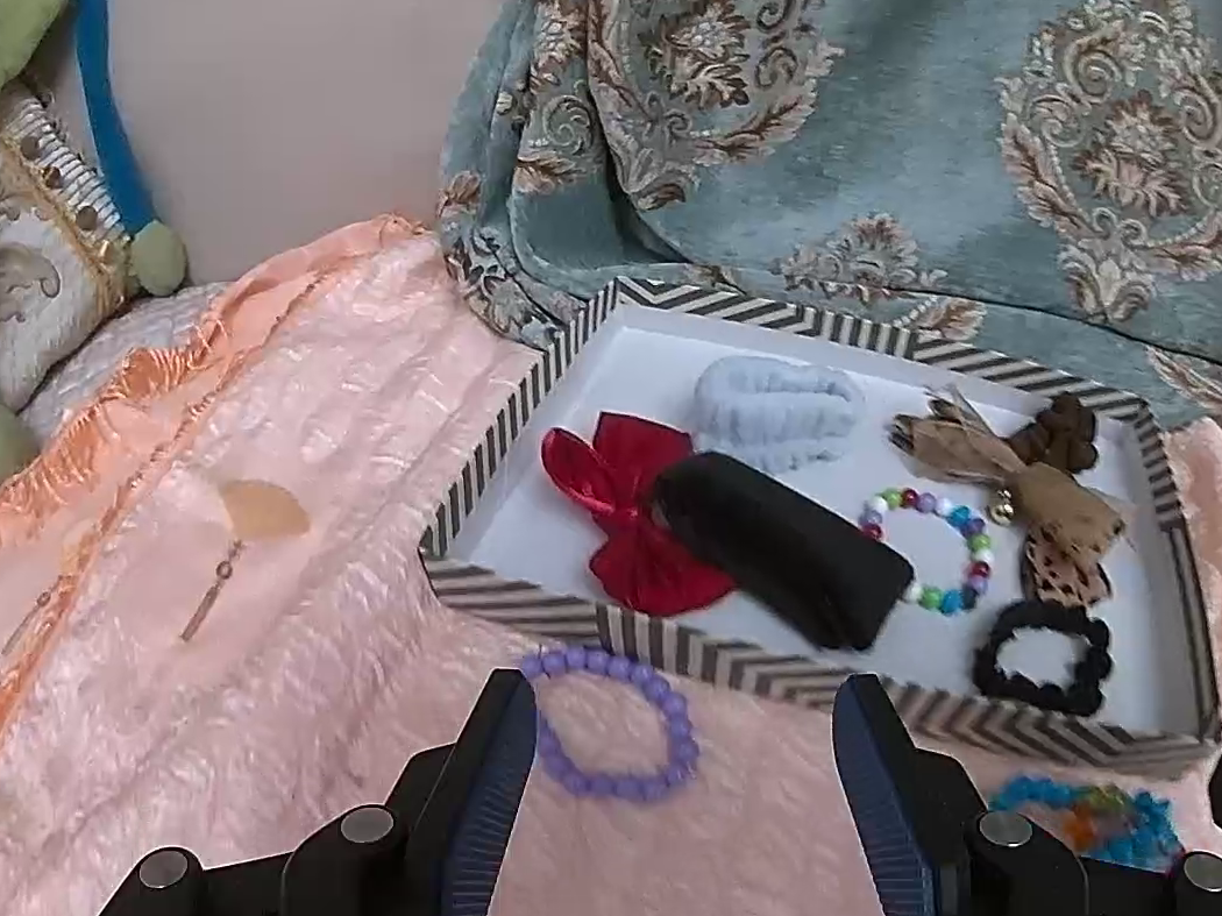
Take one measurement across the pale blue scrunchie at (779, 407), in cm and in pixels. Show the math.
True size ≈ 8.0 cm
Edges: (691, 400), (854, 430)
Apparent size = √((854 - 691)² + (430 - 400)²) = 166 px
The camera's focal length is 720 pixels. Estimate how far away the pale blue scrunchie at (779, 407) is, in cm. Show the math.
Distance = focal length × true size / apparent size = 720 × 8.0 / 166 = 34.7 cm
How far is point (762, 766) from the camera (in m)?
0.25
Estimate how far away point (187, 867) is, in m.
0.06
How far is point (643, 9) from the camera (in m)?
0.36
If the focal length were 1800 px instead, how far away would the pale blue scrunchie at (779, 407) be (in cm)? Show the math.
Distance = focal length × true size / apparent size = 1800 × 8.0 / 166 = 86.7 cm
